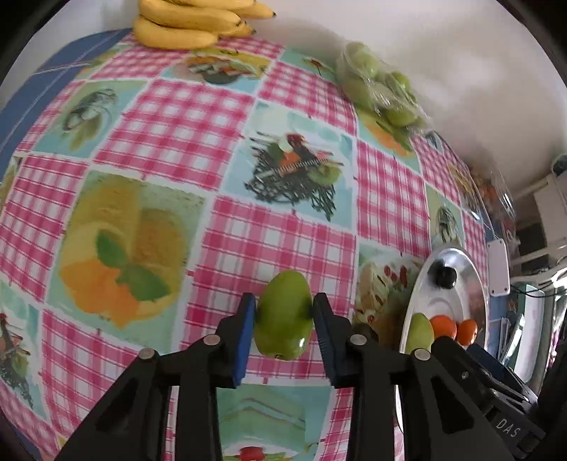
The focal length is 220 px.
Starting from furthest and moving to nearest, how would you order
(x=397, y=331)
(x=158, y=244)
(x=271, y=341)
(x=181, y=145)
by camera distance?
(x=397, y=331)
(x=181, y=145)
(x=158, y=244)
(x=271, y=341)

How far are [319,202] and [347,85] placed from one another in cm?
19.4

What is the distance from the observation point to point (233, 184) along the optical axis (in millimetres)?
159

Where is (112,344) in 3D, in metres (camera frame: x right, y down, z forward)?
(-0.113, 0.067, 0.100)

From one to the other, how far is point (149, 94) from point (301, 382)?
29.7 centimetres

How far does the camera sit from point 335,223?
7.09 inches

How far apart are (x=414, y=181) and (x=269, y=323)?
0.842 feet

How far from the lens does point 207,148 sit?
6.28 inches

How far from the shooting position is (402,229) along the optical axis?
210 millimetres

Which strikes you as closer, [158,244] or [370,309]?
[158,244]

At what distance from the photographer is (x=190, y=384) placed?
2.08 inches

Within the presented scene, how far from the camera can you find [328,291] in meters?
0.162

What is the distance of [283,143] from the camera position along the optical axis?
0.608 ft

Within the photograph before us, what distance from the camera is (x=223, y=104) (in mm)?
176

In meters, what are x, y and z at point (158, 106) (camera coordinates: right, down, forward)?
(-0.119, -0.132, 0.153)

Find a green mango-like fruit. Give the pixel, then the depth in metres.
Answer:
(284, 316), 0.110 metres

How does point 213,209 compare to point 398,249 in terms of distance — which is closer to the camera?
point 213,209

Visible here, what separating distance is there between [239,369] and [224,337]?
15 millimetres
